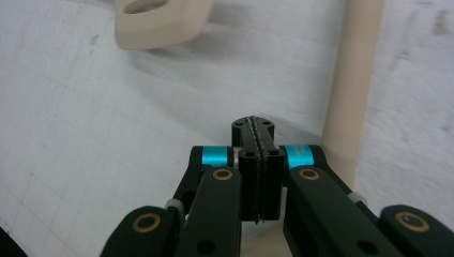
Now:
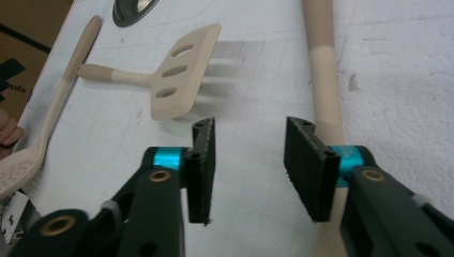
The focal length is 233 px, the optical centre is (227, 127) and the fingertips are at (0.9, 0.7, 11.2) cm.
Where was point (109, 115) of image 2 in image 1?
[45, 36]
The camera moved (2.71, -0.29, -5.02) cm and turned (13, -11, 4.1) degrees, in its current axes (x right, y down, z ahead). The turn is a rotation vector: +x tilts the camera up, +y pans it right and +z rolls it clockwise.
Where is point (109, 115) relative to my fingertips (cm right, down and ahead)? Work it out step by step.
Match in image 1: (45, 36)
Lens distortion: small
Without the rotation = (45, 36) rotated by (-13, 11, -4.1) degrees = (112, 109)
Disparity in y = 109 − 115 = -6 px, too small to triangulate
Depth by eye ≈ 28.0 cm
Right of the camera = (x − centre x) × depth / focal length = (109 − 227) × 28.0 / 233 = -14.2 cm
Down from the camera = (y − centre y) × depth / focal length = (115 − 127) × 28.0 / 233 = -1.4 cm
From the fingertips = (right, down, depth) − fingertips = (-14.2, -1.4, 28.0) − (0.9, 0.7, 11.2) = (-15.1, -2.1, 16.8) cm
Would closing now pinch that exact spot? no
